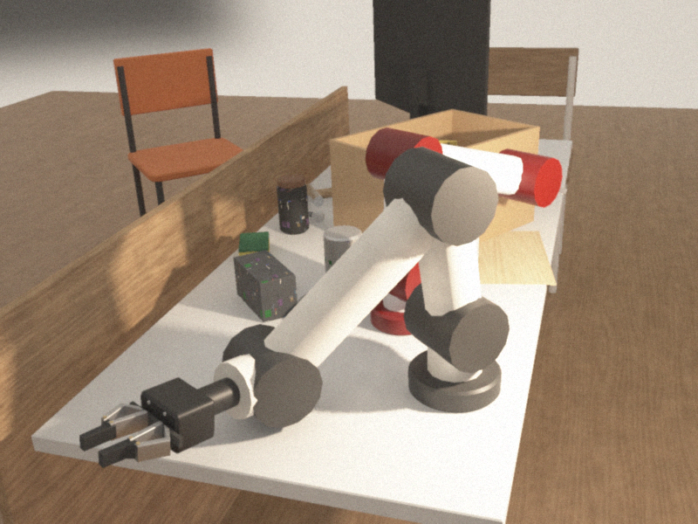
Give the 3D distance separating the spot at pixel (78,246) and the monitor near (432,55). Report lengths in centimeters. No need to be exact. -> 219
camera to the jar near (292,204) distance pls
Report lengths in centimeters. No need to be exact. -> 172
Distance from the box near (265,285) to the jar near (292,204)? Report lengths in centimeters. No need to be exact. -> 41
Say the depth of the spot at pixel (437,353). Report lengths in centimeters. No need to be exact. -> 110
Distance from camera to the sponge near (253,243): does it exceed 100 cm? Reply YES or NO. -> YES
